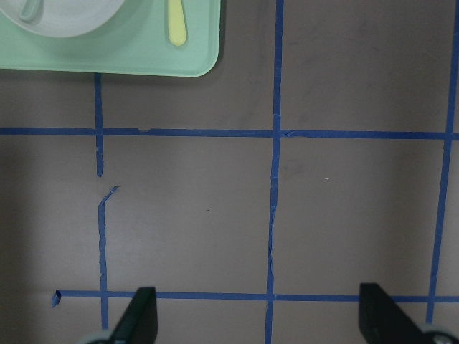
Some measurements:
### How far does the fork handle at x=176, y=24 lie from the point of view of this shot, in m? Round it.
0.44 m

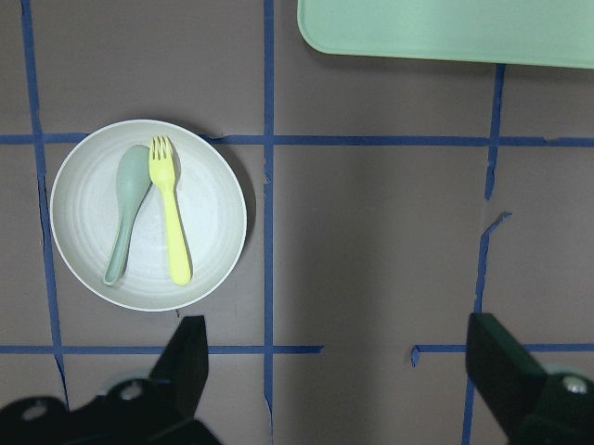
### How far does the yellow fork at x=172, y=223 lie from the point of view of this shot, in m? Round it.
0.46 m

